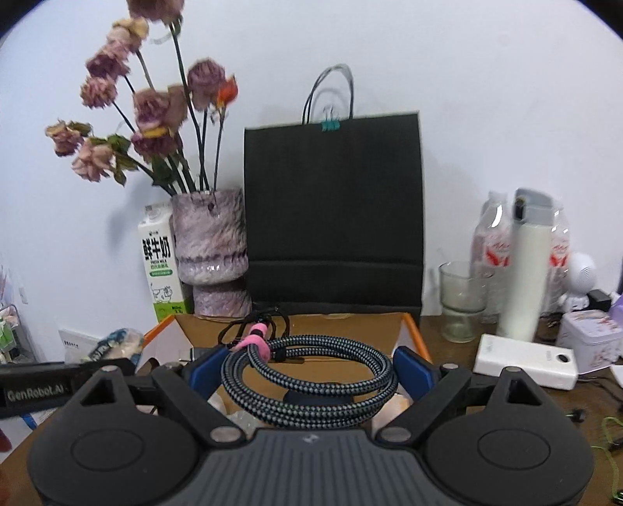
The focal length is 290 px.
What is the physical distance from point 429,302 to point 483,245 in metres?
0.15

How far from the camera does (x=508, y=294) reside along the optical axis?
0.34 m

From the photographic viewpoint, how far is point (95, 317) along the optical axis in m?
0.74

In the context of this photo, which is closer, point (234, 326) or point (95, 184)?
point (234, 326)

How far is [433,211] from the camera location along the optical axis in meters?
0.46

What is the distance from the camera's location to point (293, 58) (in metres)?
0.41

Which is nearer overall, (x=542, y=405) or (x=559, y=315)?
(x=542, y=405)

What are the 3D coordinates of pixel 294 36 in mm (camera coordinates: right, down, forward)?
(-35, -451, 391)

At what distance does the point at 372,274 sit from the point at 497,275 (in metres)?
0.22

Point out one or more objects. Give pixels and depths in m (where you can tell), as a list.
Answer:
- clear glass cup (461, 304)
- white power bank (526, 366)
- pink strap (261, 348): 0.140 m
- white tin (592, 335)

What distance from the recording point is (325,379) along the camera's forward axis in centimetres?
35.5

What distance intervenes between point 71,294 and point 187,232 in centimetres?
73.5

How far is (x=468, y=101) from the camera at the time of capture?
376 mm

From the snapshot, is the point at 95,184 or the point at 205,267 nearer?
the point at 205,267

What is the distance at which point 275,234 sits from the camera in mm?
416

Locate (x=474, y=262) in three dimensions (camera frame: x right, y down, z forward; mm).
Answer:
(283, -31, 450)

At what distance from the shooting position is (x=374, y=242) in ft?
1.26

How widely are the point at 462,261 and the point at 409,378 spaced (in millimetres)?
425
